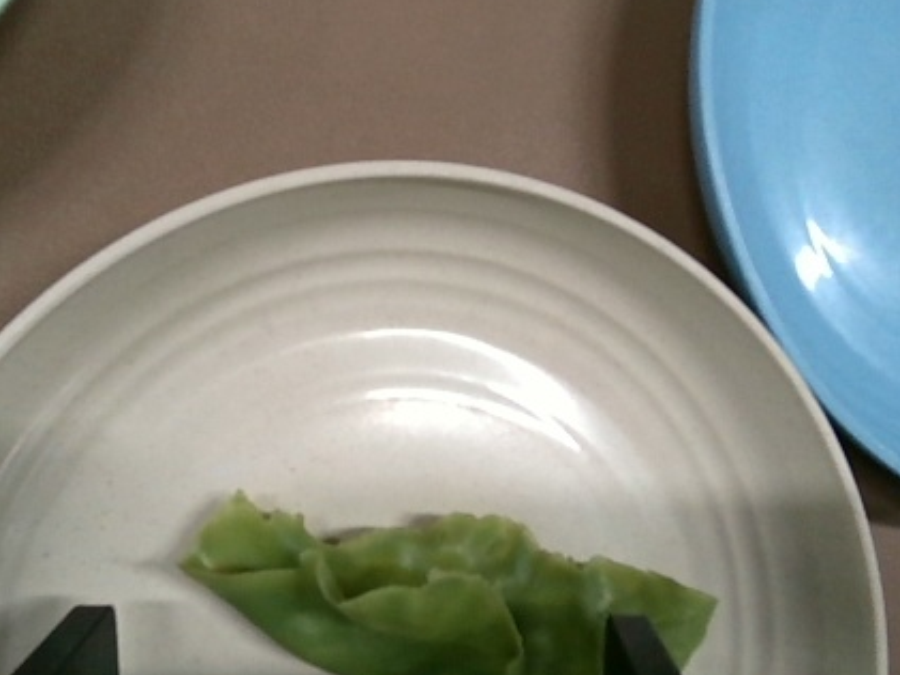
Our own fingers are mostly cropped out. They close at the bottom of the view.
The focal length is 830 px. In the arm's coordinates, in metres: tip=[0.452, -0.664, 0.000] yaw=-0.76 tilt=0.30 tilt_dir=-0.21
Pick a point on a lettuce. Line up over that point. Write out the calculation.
Lettuce: pixel (467, 629)
Spot straight below the gripper: (363, 653)
Error right in the picture ≈ 0.012 m
Error up in the picture ≈ 0.012 m
Picture right, in the arm's axes = (cos(yaw), sin(yaw)) = (cos(-0.76), sin(-0.76)) = (0.725, -0.689)
Picture up, in the arm's axes = (-sin(yaw), cos(yaw)) = (0.689, 0.725)
Move = error right * picture right + error up * picture up = 0.012 * (0.725, -0.689) + 0.012 * (0.689, 0.725) = (0.017, 0.000) m
Goal = tip + move = (0.452, -0.664) + (0.017, 0.000) = (0.469, -0.664) m
Distance to move = sqrt(0.017^2 + 0.000^2) = 0.017 m
Already lined up (within 0.02 m)? 0.017 < 0.02, so yes
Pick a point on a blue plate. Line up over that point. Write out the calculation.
Blue plate: pixel (894, 22)
Spot straight below the gripper: (363, 653)
Error right in the picture ≈ 0.140 m
Error up in the picture ≈ 0.144 m
Picture right, in the arm's axes = (cos(yaw), sin(yaw)) = (cos(-0.76), sin(-0.76)) = (0.725, -0.689)
Picture up, in the arm's axes = (-sin(yaw), cos(yaw)) = (0.689, 0.725)
Move = error right * picture right + error up * picture up = 0.140 * (0.725, -0.689) + 0.144 * (0.689, 0.725) = (0.201, 0.008) m
Goal = tip + move = (0.452, -0.664) + (0.201, 0.008) = (0.653, -0.656) m
Distance to move = sqrt(0.201^2 + 0.008^2) = 0.201 m
Already lined up (within 0.02 m)? 0.201 >= 0.02, so no
